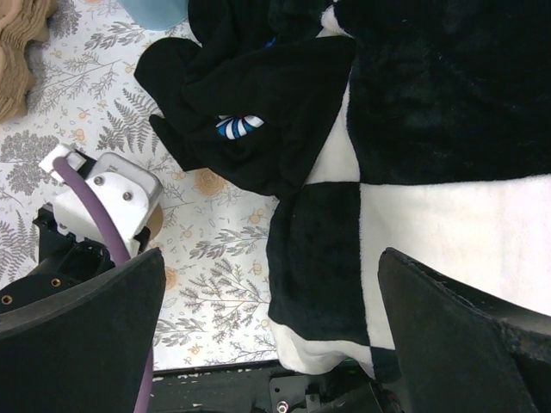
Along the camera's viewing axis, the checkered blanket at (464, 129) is 10.3 inches out.
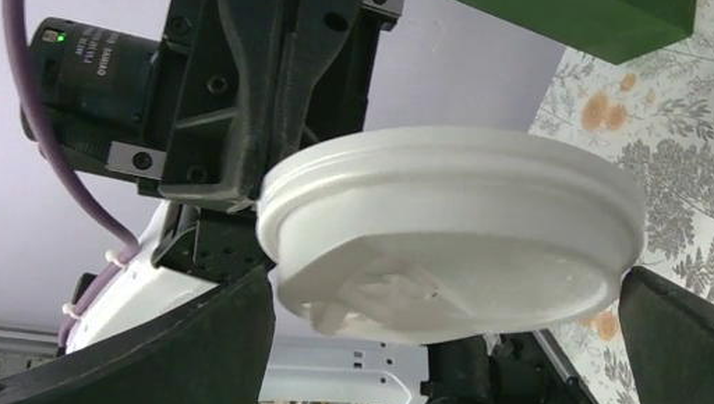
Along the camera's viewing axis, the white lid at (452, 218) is 4.2 inches out.
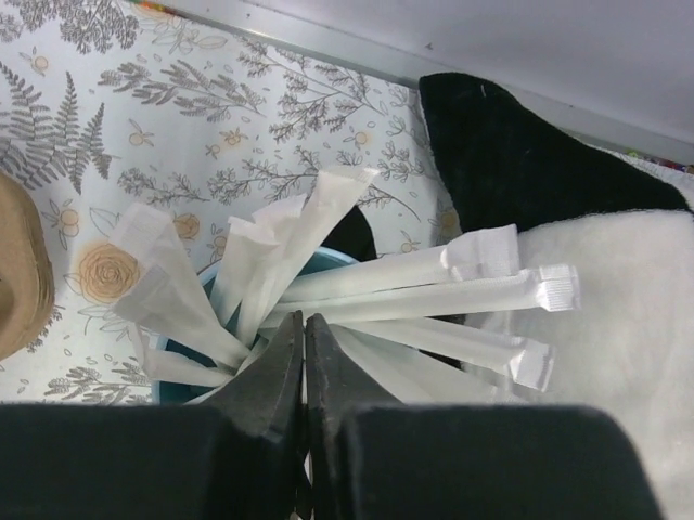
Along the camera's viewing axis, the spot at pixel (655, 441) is 9.1 inches out.
